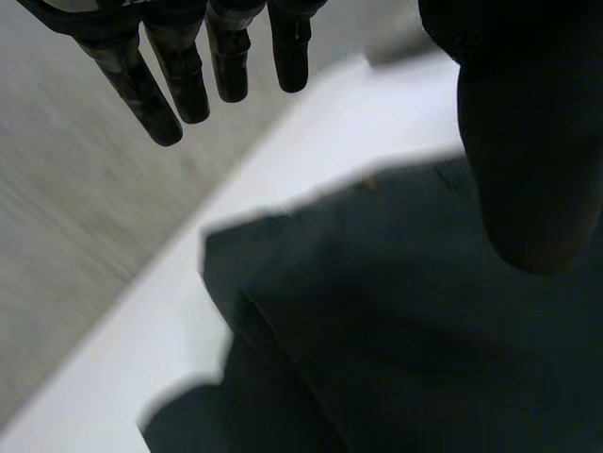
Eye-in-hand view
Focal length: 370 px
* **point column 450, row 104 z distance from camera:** 42.4cm
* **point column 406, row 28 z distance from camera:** 59.3cm
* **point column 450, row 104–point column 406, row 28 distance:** 24.7cm
